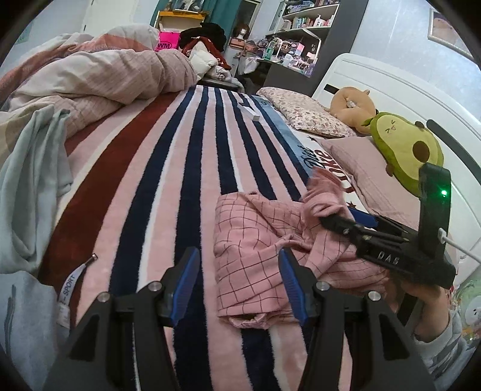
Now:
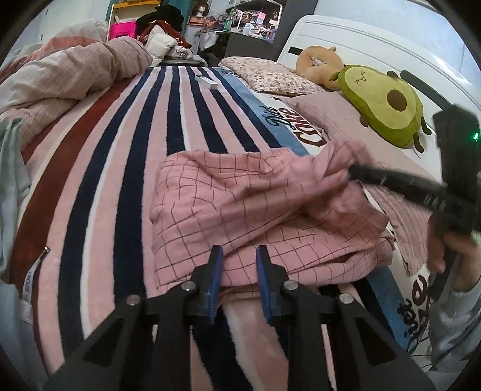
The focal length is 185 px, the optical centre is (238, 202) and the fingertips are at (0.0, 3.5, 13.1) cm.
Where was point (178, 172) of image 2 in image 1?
[240, 212]
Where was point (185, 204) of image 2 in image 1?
[249, 244]
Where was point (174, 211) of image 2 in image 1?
[240, 249]
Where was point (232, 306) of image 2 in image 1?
[277, 327]
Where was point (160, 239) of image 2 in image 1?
[225, 270]
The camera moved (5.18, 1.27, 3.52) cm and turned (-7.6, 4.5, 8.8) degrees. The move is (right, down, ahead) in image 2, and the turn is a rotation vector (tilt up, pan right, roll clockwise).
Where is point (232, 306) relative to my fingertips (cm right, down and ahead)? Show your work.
Same point in image 1: (277, 327)
Lens distortion: too large to triangulate
Estimated depth ≈ 14.9 cm
Right of the camera ≈ -0.6 cm
Down from the camera ≈ 9.5 cm
Offset = (right, down, depth) - fingertips = (-0.6, 9.5, 14.9) - (0.0, 3.5, 13.1) = (-0.6, 6.0, 1.8) cm
Is that point where the fingertips would close? no
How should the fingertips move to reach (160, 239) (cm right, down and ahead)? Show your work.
Same point in image 1: (225, 270)
Lens distortion: too large to triangulate
Estimated depth ≈ 13.8 cm
Right of the camera ≈ -6.3 cm
Down from the camera ≈ 3.0 cm
Offset = (right, down, depth) - fingertips = (-6.3, 3.0, 13.8) - (0.0, 3.5, 13.1) = (-6.3, -0.5, 0.7) cm
Is that point where the fingertips would close? no
